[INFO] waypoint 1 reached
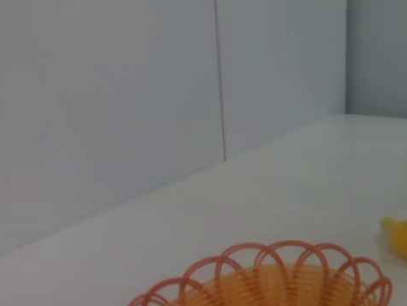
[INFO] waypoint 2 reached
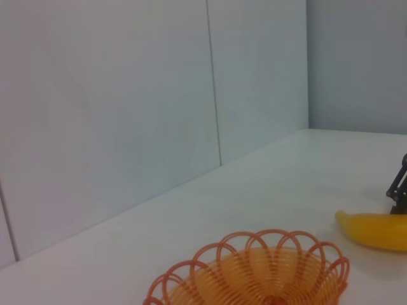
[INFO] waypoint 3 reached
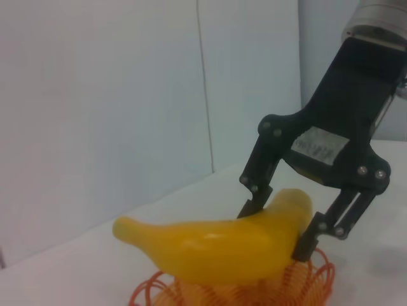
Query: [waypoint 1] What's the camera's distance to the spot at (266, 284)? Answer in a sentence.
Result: The estimated depth of the spot at (266, 284) from the camera is 353 millimeters.
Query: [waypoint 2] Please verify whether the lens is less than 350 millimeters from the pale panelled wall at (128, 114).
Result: No.
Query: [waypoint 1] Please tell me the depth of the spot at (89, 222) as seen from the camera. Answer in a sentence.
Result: The distance between the camera and the spot at (89, 222) comes out to 545 millimeters.
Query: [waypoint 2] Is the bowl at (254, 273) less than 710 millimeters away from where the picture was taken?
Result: Yes.
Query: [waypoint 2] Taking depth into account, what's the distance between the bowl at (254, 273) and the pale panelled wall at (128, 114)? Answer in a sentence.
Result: The real-world distance between the bowl at (254, 273) and the pale panelled wall at (128, 114) is approximately 293 millimeters.
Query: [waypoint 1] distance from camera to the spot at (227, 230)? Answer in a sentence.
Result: The camera depth at the spot at (227, 230) is 503 millimeters.
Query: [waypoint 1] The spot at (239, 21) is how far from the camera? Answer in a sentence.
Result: The spot at (239, 21) is at a depth of 700 millimeters.
